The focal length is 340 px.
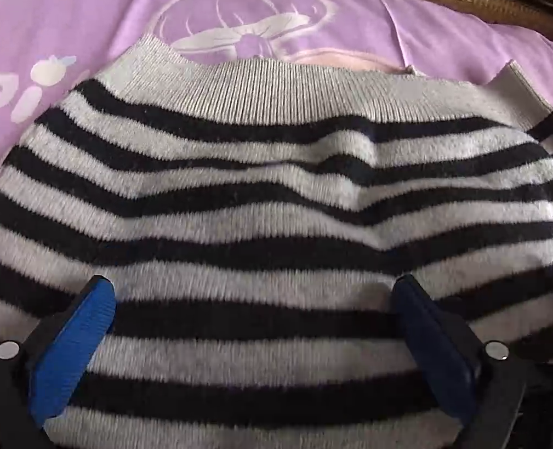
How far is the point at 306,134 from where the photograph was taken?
0.165 metres

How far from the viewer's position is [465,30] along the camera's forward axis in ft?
0.793

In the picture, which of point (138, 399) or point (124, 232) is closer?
point (138, 399)

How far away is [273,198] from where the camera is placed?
0.438 feet

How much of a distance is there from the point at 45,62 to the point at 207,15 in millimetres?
145

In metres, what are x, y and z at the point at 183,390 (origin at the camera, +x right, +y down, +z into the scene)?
(-0.029, 0.055, 0.098)

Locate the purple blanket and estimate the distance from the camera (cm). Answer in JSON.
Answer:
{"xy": [448, 46], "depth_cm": 23.1}

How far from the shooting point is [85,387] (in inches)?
3.69

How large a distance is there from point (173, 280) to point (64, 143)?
0.290 ft

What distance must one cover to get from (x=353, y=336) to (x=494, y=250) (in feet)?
0.244

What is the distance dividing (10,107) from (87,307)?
0.616 ft

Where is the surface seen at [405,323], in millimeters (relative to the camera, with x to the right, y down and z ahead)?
(43, 33, 103)

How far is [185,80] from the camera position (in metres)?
0.180

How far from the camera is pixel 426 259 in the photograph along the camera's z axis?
0.127 meters

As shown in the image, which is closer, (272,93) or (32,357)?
(32,357)

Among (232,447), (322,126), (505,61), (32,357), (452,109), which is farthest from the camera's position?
(505,61)

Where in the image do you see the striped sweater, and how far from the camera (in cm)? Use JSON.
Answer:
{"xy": [278, 211], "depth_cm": 13.0}

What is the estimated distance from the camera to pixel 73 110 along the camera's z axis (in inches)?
5.61

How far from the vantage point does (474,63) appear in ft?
0.745
